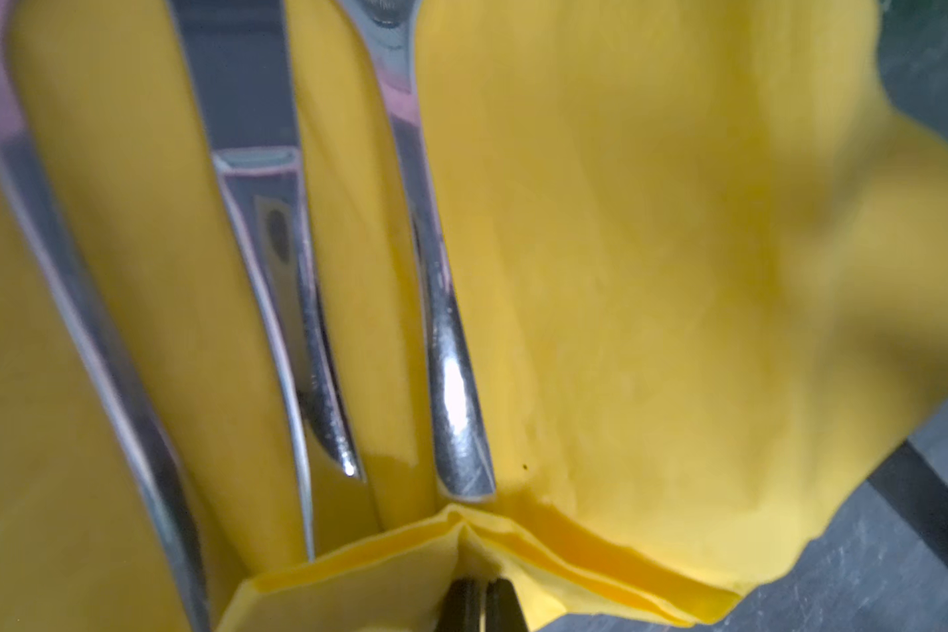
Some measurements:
1. To hold on to the knife at (x=226, y=2) for as long as possible while panning, which way should the camera go, right or left?
Left
2. Is a right pan the correct fix for the knife at (x=226, y=2) being off-centre?
No
